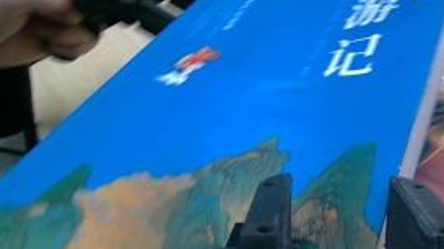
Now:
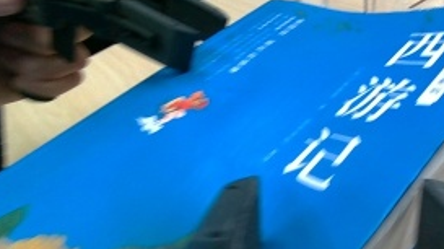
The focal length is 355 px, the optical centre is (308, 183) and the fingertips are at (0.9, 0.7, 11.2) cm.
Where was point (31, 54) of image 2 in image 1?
[62, 25]
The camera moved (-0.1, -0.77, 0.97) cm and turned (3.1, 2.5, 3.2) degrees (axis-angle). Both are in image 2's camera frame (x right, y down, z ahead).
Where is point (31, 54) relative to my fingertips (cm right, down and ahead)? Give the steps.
In image 1: (62, 25)
Lens distortion: small
Without the rotation = (62, 25) rotated by (-3.1, -2.5, -3.2) degrees = (36, 57)
Parallax in x = 36 - 31 = 5 px, too small to triangulate
Estimated depth ≈ 21.5 cm
Right of the camera ≈ -17.0 cm
Down from the camera ≈ -7.9 cm
From the fingertips = (right, down, depth) - fingertips = (-17.0, -7.9, 21.5) - (0.9, 0.7, 11.2) = (-17.9, -8.6, 10.3) cm
If I closed now, would that point be between the fingertips? no
